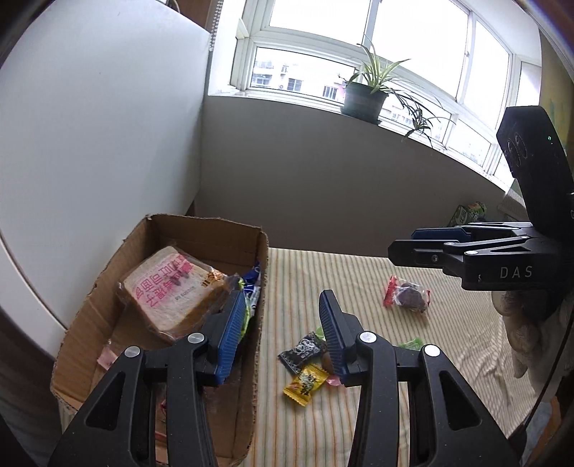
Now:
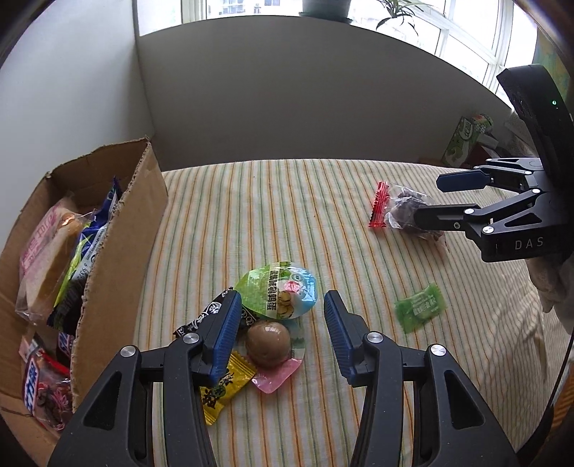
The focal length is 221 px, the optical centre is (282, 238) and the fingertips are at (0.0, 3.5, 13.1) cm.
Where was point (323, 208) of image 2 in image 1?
[357, 290]
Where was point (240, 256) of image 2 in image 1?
[314, 315]
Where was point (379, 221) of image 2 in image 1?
[389, 300]
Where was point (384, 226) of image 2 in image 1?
[391, 303]
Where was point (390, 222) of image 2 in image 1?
[396, 301]
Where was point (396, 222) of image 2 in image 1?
[399, 301]
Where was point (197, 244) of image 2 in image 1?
[286, 305]
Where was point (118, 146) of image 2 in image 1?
[234, 224]
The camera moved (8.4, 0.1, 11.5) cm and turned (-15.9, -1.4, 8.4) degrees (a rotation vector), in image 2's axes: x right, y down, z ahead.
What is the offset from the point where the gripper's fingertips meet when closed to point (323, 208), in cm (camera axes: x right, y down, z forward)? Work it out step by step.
In image 1: (357, 290)
Lens distortion: too large to triangulate
Depth by eye ≈ 18.9 cm
Right of the camera = (x - centre x) * depth / focal length = (323 - 282) * 18.9 / 221 = 3.5 cm
Down from the camera = (y - centre y) * depth / focal length = (208 - 238) * 18.9 / 221 = -2.6 cm
Offset = (right, down, depth) - fingertips = (3.5, -2.6, 18.9) - (0.0, 3.5, 13.1) = (3.5, -6.1, 5.8) cm
Between the fingers? no
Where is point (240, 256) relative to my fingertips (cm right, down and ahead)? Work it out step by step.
In image 1: (314, 315)
Lens distortion: small
With the camera's turn undone = (314, 315) rotated by (15.9, 1.4, -8.4) degrees = (324, 246)
Disparity in x = 324 - 240 = 84 px
Pixels from centre = 324 - 282 = 42 px
Depth = (focal length * move right - pixels from centre * move ahead) / disparity = (221 * 8.4 - 42 * 11.5) / 84 = (1856.4 - 483) / 84 = 1373.4 / 84 = 16.4 cm
Right of the camera = (x - centre x) * depth / focal length = (240 - 282) * 16.4 / 221 = -3.1 cm
Down from the camera = (y - centre y) * depth / focal length = (256 - 238) * 16.4 / 221 = 1.3 cm
Offset = (right, down, depth) - fingertips = (-3.1, 1.3, 16.4) - (0.0, 3.5, 13.1) = (-3.1, -2.2, 3.3) cm
Between the fingers? no
